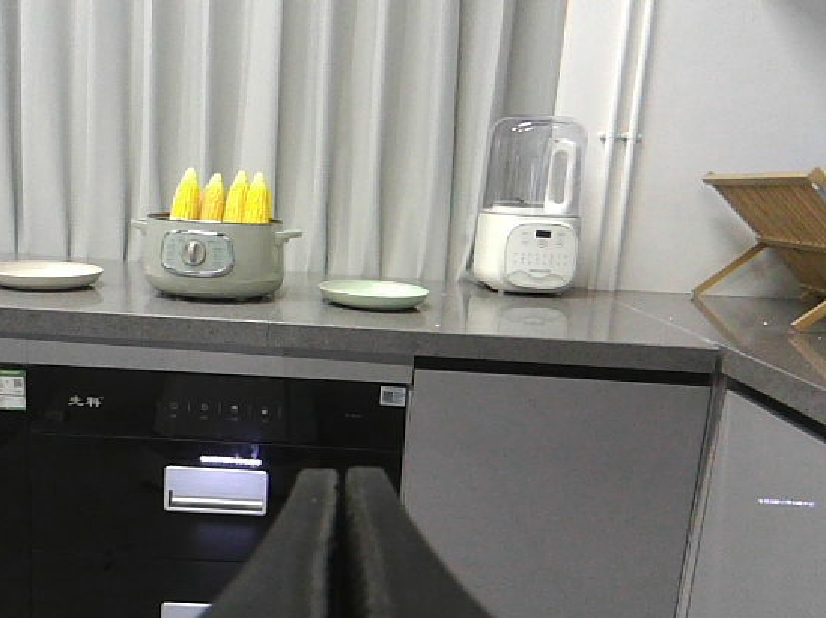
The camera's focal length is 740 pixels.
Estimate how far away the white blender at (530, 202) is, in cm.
150.9
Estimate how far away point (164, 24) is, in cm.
163.1
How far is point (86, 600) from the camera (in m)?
1.218
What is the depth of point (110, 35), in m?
1.642
